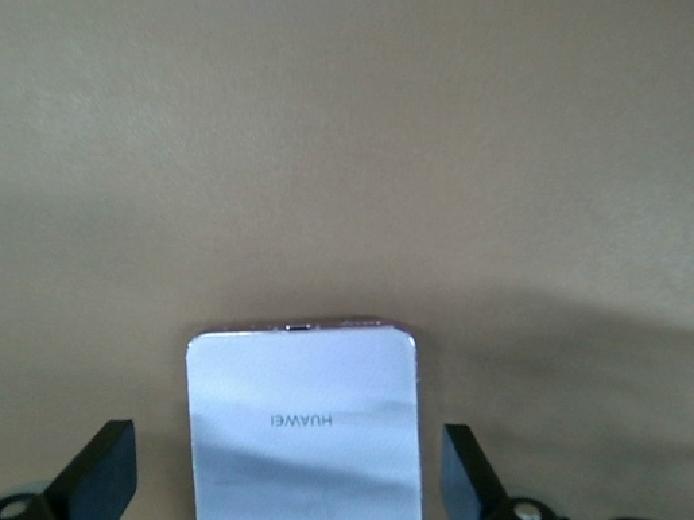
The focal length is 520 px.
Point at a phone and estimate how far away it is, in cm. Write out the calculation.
Pixel: (305, 407)
Edges: (193, 450), (418, 443)
Span in the image = √((418 - 193)² + (450 - 443)²) = 225 px
Real span ≈ 7.5 cm
Distance from the camera = focal length × real span / span in the image = 520 × 7.5 / 225 = 17.3 cm
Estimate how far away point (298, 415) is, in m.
0.172
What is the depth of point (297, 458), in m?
0.172
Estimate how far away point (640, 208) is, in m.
0.179
